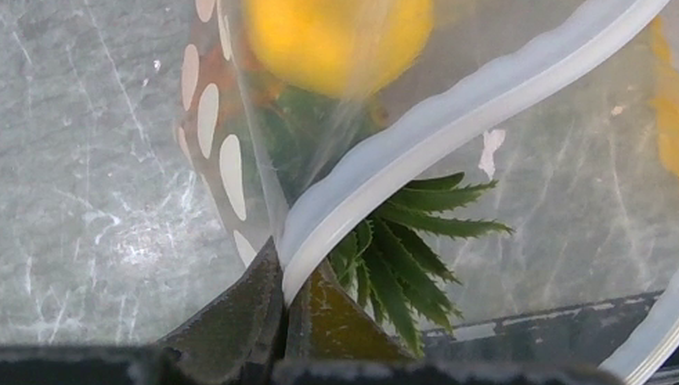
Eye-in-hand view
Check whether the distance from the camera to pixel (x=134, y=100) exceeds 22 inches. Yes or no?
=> No.
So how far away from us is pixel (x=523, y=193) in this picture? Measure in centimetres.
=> 39.3 centimetres.
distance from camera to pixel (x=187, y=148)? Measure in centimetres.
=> 36.9 centimetres.
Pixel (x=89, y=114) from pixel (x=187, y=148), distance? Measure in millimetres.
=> 63 millimetres.
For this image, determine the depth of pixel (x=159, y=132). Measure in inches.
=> 14.5 inches.
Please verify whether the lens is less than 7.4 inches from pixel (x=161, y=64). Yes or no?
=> No.
